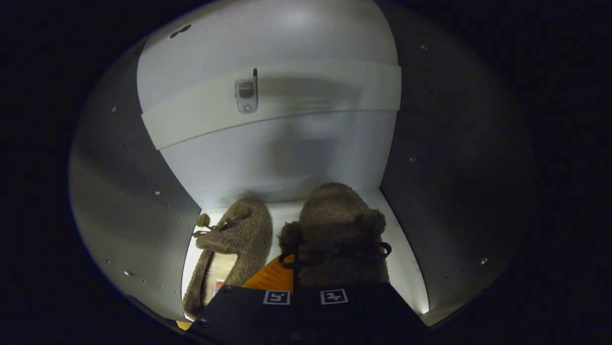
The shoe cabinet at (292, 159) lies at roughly 21.2 centimetres from the camera.
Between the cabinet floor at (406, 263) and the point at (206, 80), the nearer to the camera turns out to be the point at (206, 80).
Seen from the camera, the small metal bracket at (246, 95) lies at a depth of 14.6 centimetres.
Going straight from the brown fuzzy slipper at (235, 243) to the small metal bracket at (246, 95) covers 18.7 centimetres.
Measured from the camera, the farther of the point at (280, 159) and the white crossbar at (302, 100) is the point at (280, 159).
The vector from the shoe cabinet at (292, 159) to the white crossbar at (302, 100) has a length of 8.9 centimetres.
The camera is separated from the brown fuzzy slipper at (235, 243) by 15.5 centimetres.
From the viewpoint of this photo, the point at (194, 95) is 13.2 centimetres away.
